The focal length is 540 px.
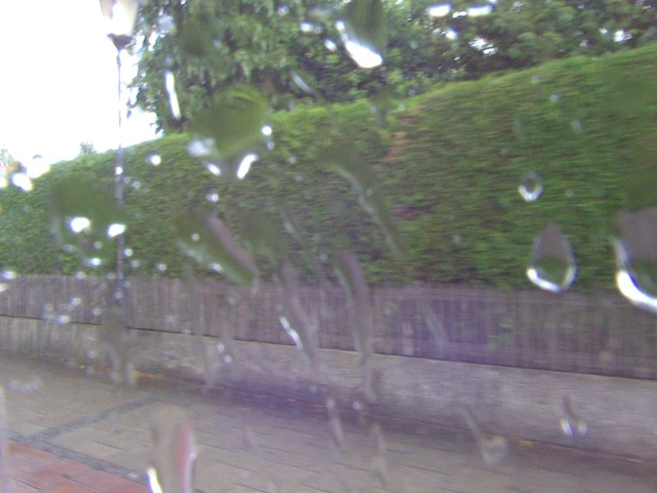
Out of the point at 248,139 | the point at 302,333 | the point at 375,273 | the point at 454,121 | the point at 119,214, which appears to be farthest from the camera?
the point at 119,214

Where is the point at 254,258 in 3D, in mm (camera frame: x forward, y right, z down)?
(5032, -693, 108)

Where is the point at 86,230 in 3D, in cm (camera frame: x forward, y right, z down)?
(666, -300, -19)

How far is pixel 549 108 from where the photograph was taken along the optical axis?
3.62 meters

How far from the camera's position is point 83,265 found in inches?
263

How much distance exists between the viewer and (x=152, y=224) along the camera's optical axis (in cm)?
584

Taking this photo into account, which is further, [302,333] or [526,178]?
[302,333]

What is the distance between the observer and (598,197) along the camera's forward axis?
3451mm

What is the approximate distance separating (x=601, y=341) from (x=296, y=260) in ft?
8.38

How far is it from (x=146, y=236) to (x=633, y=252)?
185 inches

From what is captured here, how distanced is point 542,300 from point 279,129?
2684mm

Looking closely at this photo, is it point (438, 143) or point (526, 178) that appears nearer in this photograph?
point (526, 178)

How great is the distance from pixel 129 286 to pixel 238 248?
68.9 inches

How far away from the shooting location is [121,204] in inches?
234

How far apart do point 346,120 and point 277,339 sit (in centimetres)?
199

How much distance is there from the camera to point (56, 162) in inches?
286

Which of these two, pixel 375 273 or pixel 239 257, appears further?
pixel 239 257

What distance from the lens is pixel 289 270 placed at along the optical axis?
482cm

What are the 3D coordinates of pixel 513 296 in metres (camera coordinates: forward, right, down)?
(3.81, 1.32, 0.34)

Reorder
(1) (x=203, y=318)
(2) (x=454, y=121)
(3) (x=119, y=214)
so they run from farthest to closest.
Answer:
(3) (x=119, y=214)
(1) (x=203, y=318)
(2) (x=454, y=121)

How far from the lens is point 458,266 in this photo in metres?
3.97

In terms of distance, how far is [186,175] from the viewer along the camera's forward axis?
555 cm

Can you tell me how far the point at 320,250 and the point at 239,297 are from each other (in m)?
1.15
